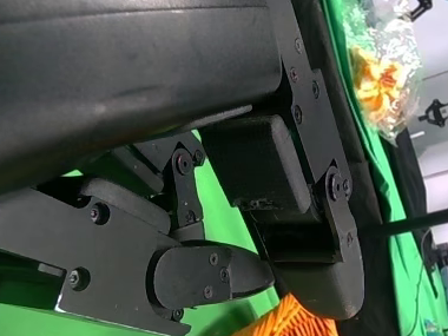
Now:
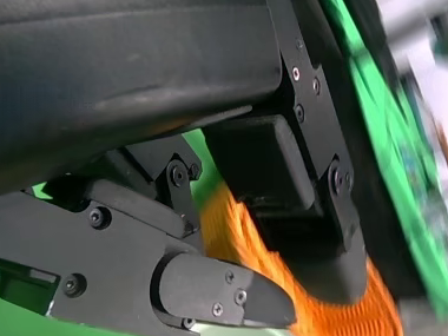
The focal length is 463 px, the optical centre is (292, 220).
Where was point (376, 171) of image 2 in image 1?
out of view
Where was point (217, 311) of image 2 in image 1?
moved
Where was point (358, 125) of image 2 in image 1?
[388, 294]
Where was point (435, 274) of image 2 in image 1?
out of view
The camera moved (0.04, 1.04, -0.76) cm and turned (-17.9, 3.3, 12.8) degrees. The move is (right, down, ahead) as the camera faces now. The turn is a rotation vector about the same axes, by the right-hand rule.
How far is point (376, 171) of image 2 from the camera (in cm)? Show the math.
Match in image 1: out of view, so can't triangulate
Estimated depth ≈ 95.2 cm
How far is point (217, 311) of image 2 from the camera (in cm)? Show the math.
Match in image 1: it moved, so can't triangulate
Estimated depth ≈ 11.8 cm
